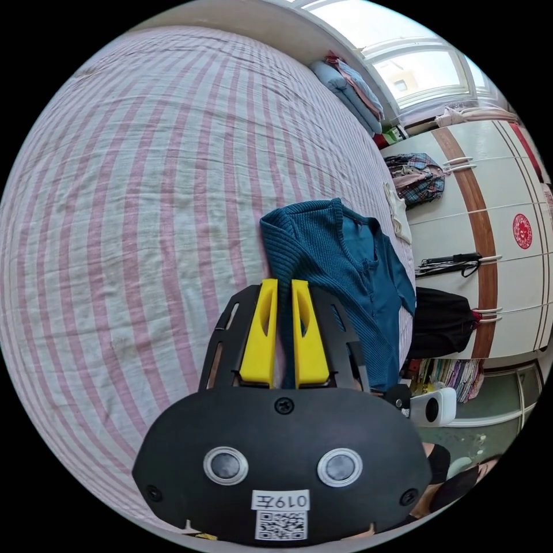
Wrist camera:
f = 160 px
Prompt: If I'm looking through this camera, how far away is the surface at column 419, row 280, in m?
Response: 1.645m from the camera.

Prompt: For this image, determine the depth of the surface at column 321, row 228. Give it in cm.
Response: Depth: 31.9cm.

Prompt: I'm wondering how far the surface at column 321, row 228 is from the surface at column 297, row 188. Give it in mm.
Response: approx 96mm

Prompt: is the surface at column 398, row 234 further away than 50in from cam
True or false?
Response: False.

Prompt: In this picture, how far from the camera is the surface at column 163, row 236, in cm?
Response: About 15.8cm from the camera.

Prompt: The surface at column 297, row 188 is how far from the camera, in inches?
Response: Around 11.8in.

